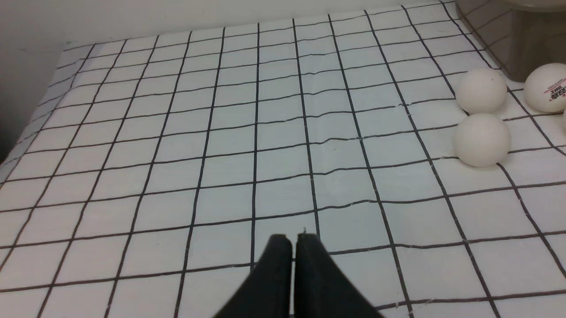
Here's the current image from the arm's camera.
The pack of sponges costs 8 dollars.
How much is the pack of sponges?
8 dollars
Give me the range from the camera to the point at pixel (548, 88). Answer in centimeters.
around 30.1 cm
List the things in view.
White round objects, a white surface with black grid lines, a dark gripper and part of a brownish object.
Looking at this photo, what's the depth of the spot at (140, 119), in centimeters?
around 39.1 cm
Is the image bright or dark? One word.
Bright
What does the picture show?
A dark gripper points over a white surface with a black grid, with some white round objects at the right.
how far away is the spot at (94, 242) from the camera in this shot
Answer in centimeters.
around 28.6 cm
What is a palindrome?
A palindrome is a word or phrase that reads the same forwards and backwards.
